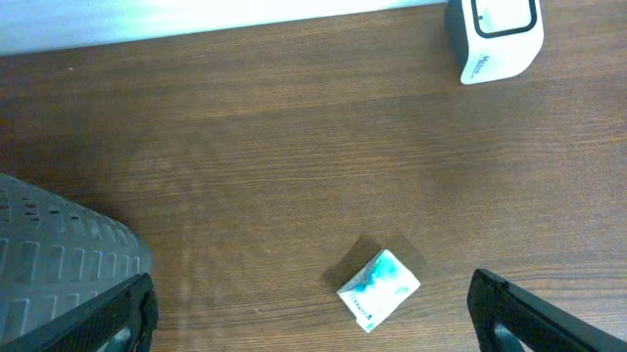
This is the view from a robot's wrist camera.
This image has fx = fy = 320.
**The point at (418, 59) closer than 80cm to the lens?**
Yes.

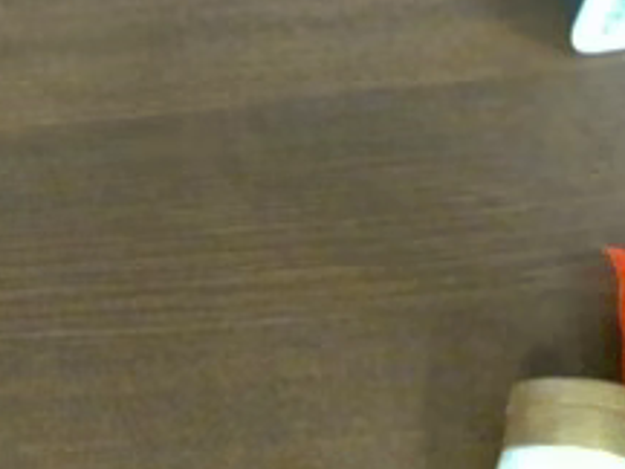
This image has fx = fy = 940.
**The point at (189, 241) closer than 90cm to the lens?**
Yes.

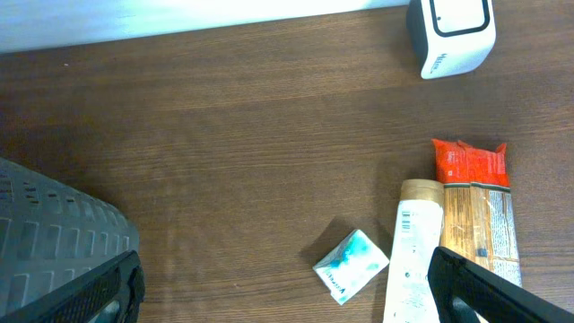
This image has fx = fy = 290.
**The point at (427, 31) closer than 77cm to the lens?**
Yes.

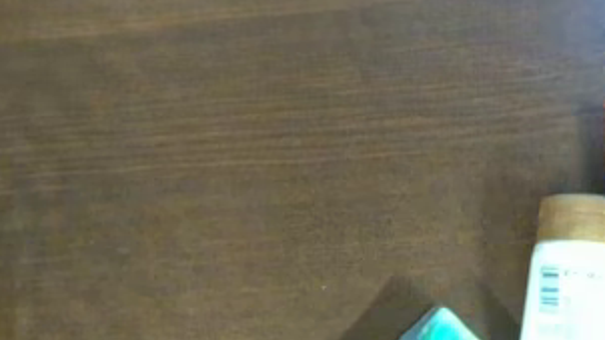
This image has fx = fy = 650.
**The point at (545, 147) closer than 20cm to the lens?**
No.

